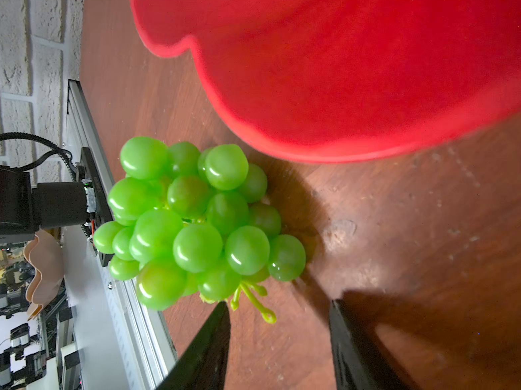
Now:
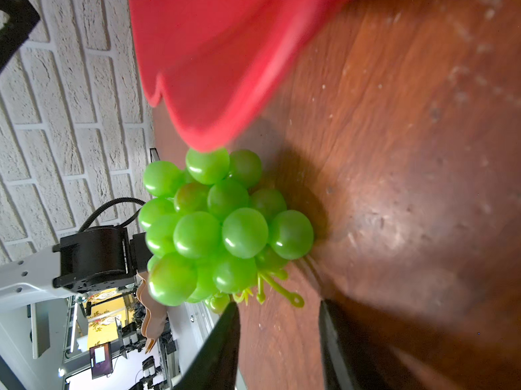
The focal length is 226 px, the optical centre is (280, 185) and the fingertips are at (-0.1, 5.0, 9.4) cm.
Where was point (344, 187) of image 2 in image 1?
[328, 194]
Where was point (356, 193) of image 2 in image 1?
[338, 202]
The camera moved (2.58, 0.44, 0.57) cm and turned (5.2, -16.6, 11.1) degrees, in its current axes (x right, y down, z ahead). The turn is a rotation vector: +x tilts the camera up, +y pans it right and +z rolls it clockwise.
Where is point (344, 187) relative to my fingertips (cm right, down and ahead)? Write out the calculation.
In image 1: (328, 194)
Lens distortion: small
With the camera's turn undone = (328, 194) rotated by (-5.2, 16.6, -11.1) degrees = (406, 199)
Disparity in x = 406 - 344 = 62 px
Pixels from centre = 406 - 280 = 126 px
Depth = (focal length · move right - pixels from centre · move ahead) / disparity = (226 · 2.58 - 126 · 0.57) / 62 = (583.08 - 71.82) / 62 = 511.26 / 62 = 8.2 cm
Right of the camera = (x - centre x) · depth / focal length = (344 - 280) · 8.2 / 226 = 2.3 cm
Down from the camera = (y - centre y) · depth / focal length = (187 - 185) · 8.2 / 226 = 0.1 cm
From the fingertips = (right, down, depth) - fingertips = (2.3, 0.1, 8.2) - (-0.1, 5.0, 9.4) = (2.4, -4.9, -1.2) cm
Would the fingertips close on that exact spot? no
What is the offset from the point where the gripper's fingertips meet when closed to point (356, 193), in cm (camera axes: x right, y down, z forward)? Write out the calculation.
In image 1: (338, 202)
Lens distortion: small
With the camera's turn undone = (338, 202) rotated by (-5.2, 16.6, -11.1) degrees = (421, 206)
Disparity in x = 421 - 356 = 65 px
Pixels from centre = 421 - 280 = 141 px
Depth = (focal length · move right - pixels from centre · move ahead) / disparity = (226 · 2.58 - 141 · 0.57) / 65 = (583.08 - 80.37) / 65 = 502.71 / 65 = 7.7 cm
Right of the camera = (x - centre x) · depth / focal length = (356 - 280) · 7.7 / 226 = 2.6 cm
Down from the camera = (y - centre y) · depth / focal length = (193 - 185) · 7.7 / 226 = 0.3 cm
From the fingertips = (right, down, depth) - fingertips = (2.6, 0.3, 7.7) - (-0.1, 5.0, 9.4) = (2.7, -4.7, -1.7) cm
Would the fingertips close on that exact spot? no
